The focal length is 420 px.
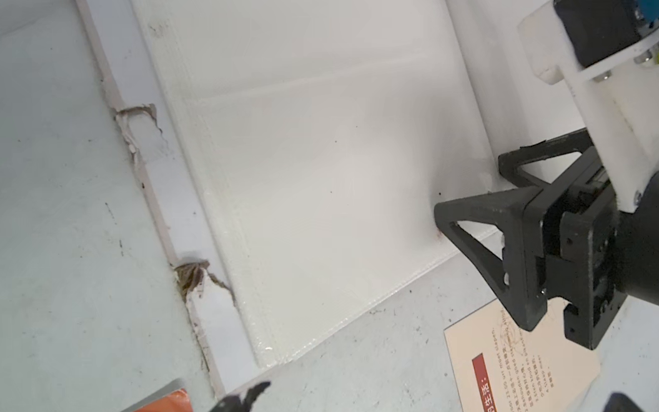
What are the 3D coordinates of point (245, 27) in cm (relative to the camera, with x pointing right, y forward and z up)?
(-3.9, 21.4, 8.3)

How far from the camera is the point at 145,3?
7.72 inches

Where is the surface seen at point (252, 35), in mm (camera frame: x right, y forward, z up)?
(-36, 214, 80)

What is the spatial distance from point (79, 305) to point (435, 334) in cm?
17.4

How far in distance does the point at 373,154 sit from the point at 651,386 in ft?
1.129

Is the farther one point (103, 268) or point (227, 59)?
point (227, 59)

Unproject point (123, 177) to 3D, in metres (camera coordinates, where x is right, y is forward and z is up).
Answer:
(-0.081, 0.190, 0.012)

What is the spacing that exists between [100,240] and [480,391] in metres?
0.221

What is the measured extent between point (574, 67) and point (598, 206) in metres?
0.055

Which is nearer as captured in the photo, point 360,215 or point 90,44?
point 90,44

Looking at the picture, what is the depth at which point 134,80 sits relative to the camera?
19.3 centimetres

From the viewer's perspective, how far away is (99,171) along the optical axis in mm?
186

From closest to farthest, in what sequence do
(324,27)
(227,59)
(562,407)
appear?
(227,59), (324,27), (562,407)

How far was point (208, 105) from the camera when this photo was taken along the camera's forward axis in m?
0.204

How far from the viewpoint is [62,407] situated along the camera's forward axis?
7.01 inches

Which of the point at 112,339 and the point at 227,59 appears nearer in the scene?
the point at 112,339

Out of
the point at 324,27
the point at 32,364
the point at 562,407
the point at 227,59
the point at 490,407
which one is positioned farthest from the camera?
the point at 562,407

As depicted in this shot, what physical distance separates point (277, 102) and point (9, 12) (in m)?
0.102

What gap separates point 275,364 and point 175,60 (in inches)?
5.39

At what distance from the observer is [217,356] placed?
0.199 meters

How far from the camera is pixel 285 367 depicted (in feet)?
0.695

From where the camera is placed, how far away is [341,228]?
0.747ft

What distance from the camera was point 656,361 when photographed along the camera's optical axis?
0.358m
